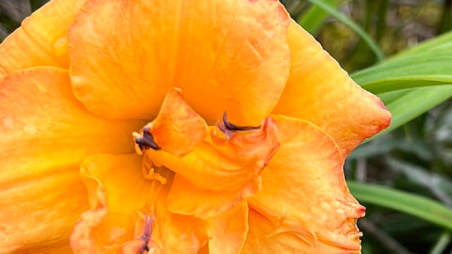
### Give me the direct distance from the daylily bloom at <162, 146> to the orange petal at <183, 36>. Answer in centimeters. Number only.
3.3

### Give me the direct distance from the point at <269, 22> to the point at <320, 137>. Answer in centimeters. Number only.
3.6

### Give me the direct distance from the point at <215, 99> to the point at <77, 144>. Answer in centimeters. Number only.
4.5

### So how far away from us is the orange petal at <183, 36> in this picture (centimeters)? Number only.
33.2

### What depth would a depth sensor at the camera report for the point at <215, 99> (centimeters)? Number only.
34.6

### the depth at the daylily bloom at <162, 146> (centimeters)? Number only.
33.4

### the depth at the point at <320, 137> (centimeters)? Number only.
32.8

